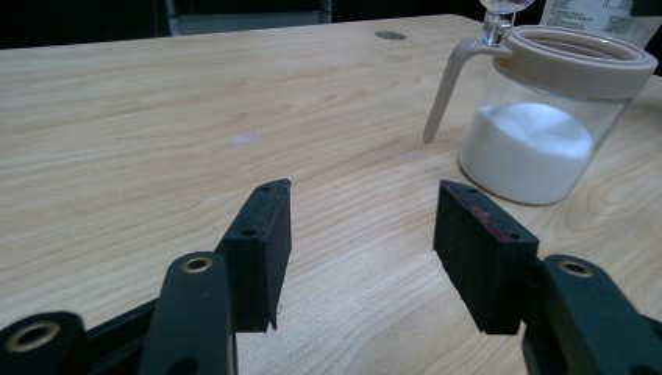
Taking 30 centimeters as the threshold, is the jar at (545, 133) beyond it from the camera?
no
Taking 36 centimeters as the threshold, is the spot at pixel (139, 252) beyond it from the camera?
no
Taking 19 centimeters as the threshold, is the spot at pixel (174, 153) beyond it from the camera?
yes
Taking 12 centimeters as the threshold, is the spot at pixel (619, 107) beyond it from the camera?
yes
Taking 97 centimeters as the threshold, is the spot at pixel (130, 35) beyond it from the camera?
yes
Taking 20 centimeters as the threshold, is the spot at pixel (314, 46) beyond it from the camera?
yes
